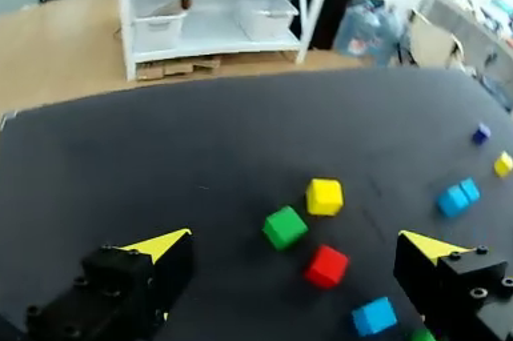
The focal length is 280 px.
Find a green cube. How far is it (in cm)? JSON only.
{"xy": [285, 227], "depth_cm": 26.6}
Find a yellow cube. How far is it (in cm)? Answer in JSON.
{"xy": [324, 193], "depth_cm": 30.6}
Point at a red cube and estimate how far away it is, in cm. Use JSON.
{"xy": [327, 269], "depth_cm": 24.4}
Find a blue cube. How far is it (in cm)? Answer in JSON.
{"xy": [377, 316], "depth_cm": 21.7}
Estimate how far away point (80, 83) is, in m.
1.29
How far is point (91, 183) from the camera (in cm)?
26.1
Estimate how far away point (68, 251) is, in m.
0.20
